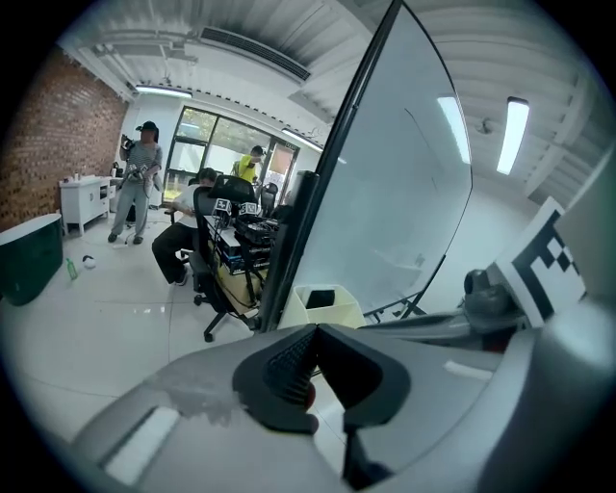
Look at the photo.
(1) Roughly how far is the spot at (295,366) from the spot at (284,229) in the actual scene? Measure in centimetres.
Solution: about 14.4 cm
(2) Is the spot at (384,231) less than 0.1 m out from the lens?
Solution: no
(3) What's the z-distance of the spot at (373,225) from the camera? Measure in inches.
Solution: about 10.9 in
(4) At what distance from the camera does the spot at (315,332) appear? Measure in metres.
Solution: about 0.093 m
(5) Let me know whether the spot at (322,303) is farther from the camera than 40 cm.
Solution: no
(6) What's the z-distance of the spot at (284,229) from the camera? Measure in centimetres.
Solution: about 17.9 cm
